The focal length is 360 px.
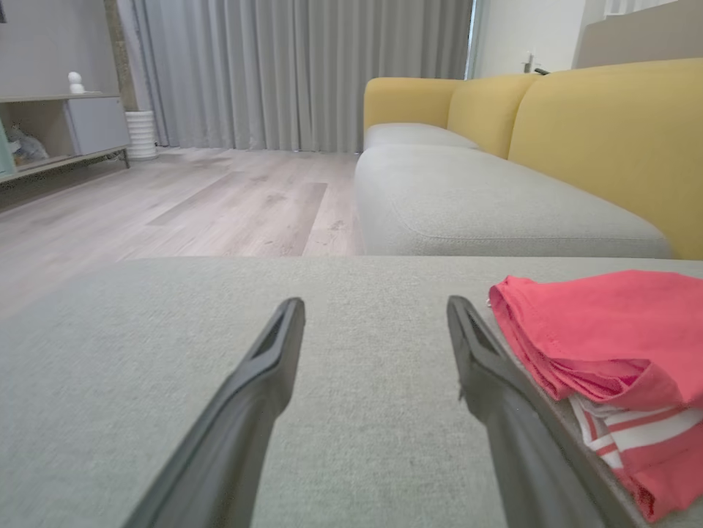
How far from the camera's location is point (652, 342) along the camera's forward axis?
201mm

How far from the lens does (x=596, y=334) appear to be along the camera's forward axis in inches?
8.51

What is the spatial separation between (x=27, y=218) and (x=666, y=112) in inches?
90.59

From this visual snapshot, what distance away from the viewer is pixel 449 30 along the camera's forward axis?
10.278ft

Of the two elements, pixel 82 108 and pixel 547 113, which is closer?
pixel 547 113

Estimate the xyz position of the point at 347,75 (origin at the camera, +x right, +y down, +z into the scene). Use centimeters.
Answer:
(-3.4, -170.6, 330.7)

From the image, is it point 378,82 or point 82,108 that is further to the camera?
point 378,82

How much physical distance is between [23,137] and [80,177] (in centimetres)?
39.5

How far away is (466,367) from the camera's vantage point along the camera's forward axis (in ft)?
0.270

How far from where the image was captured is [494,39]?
2564mm

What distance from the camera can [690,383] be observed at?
15.5 centimetres

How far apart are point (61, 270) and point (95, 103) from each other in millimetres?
1593

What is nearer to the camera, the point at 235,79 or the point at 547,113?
the point at 547,113

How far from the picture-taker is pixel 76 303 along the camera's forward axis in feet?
1.116

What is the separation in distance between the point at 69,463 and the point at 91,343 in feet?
0.376

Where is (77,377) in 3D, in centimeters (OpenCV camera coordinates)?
(-18.3, 7.6, 24.2)

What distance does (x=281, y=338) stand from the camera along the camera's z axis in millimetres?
86
